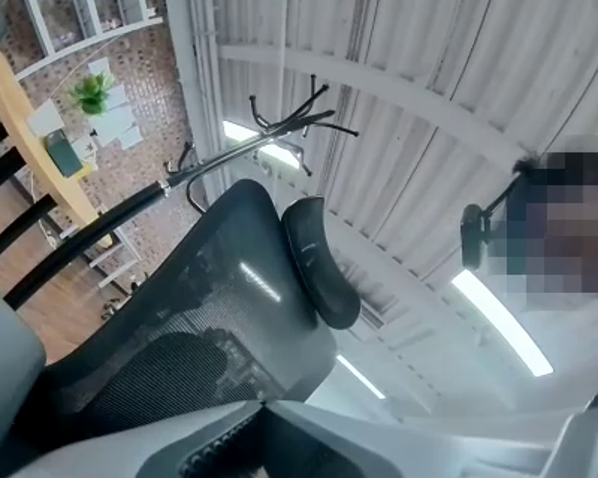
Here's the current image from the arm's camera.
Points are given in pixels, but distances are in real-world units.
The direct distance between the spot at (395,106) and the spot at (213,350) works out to 2.2 metres.
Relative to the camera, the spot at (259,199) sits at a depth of 0.4 metres.
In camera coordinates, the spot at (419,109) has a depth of 1.5 metres.
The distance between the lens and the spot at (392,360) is 3.3 metres.
